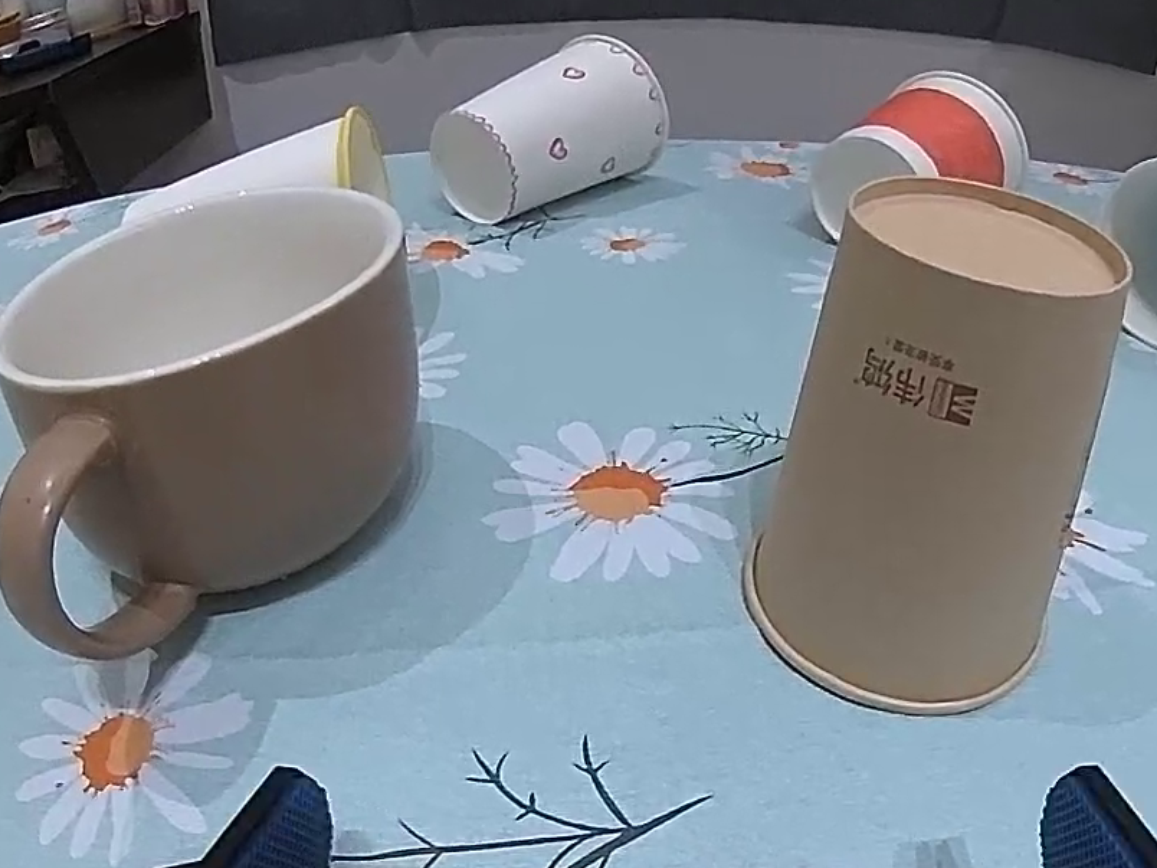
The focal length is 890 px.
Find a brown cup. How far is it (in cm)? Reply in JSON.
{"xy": [903, 560], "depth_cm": 15.3}
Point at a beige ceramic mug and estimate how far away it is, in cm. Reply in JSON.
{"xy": [207, 379], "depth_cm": 13.8}
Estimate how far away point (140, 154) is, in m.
0.703
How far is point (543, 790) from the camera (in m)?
0.155
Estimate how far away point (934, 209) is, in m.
0.146
